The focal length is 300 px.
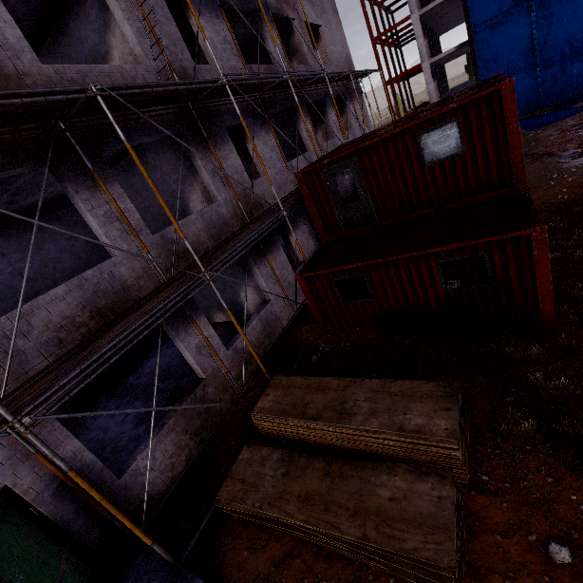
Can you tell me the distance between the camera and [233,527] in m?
6.10

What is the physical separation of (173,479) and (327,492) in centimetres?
433

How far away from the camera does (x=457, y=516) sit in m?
4.36

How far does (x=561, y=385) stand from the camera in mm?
5698

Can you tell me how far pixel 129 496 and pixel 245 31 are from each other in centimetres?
2071

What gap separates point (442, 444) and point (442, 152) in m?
7.25

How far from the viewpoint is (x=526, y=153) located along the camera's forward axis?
60.1 feet

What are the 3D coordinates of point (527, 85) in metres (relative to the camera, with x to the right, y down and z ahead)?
(20.20, -17.63, 25.85)

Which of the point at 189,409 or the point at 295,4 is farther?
the point at 295,4

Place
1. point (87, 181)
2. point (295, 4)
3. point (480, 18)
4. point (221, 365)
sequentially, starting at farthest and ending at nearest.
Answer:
point (480, 18), point (295, 4), point (221, 365), point (87, 181)

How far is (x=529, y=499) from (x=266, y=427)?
15.9 feet

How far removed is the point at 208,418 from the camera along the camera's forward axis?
8555 mm

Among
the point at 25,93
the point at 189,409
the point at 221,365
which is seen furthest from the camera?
the point at 221,365

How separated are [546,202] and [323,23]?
1750cm

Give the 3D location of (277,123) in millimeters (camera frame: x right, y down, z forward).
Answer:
(-927, -11203, 20205)

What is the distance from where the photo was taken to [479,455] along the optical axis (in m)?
5.26

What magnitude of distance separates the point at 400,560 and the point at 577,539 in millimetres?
2375

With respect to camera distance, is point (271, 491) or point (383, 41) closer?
point (271, 491)

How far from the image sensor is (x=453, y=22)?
134 feet

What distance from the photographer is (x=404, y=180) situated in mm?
8999

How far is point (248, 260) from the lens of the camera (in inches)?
433

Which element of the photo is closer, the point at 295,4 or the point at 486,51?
the point at 295,4

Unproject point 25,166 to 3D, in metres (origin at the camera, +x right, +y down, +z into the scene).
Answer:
(-5.20, -2.44, 5.92)
